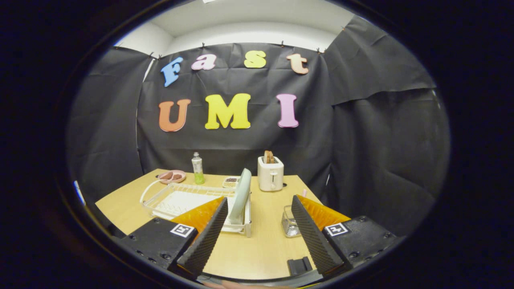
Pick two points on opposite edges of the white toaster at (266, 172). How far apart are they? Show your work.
Real span: about 13.2 cm
Opposite edges: (257, 172), (283, 172)
Apparent span = 283 - 257 = 26 px
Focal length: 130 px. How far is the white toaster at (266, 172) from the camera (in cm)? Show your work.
Distance = focal length * real span / apparent span = 130 * 13.2 / 26 = 66.0 cm
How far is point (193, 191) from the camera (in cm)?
54.7
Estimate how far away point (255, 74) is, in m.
0.883
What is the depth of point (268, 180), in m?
0.633
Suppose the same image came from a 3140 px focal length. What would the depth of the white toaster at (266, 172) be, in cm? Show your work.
Distance = focal length * real span / apparent span = 3140 * 13.2 / 26 = 1594.2 cm
